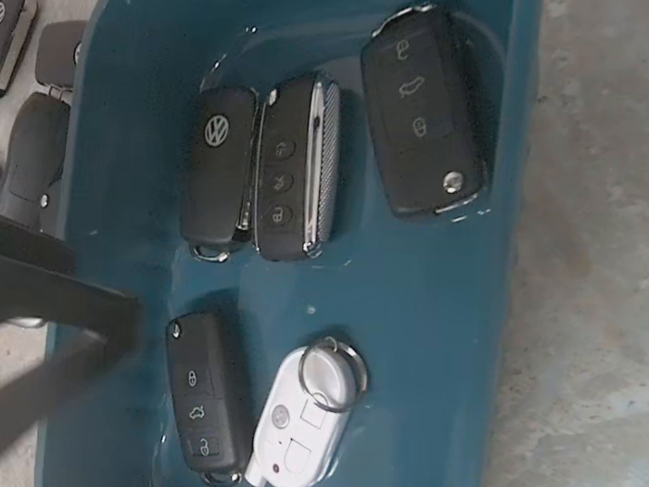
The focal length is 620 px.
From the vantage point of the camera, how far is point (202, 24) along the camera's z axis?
0.27 meters

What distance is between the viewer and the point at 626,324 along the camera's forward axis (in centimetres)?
21.3

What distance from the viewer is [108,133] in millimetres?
253

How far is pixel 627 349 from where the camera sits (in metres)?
0.21

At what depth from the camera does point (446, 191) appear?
0.22m

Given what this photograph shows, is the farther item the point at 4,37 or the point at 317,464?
the point at 4,37

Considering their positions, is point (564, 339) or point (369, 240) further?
point (369, 240)

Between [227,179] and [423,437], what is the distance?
0.12 metres

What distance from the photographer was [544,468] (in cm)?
21.7

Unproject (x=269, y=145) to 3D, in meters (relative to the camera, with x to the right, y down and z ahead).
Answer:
(-0.024, -0.035, 0.248)

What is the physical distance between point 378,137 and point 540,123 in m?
0.05

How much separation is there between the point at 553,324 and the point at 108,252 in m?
0.17

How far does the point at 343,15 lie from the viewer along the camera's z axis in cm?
25.9

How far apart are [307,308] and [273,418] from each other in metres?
0.04

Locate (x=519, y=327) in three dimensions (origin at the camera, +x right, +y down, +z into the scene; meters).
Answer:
(0.061, 0.027, 0.224)

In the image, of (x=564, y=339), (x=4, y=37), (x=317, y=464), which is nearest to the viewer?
(x=564, y=339)

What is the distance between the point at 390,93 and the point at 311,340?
0.09 m

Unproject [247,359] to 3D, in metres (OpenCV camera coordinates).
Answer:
(-0.035, 0.047, 0.266)

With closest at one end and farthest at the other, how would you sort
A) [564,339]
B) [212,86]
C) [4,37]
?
[564,339] → [212,86] → [4,37]

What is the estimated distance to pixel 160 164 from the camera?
27.8 cm

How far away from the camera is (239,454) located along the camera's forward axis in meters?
0.25

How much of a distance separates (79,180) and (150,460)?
12.4 cm

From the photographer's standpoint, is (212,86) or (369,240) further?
(212,86)
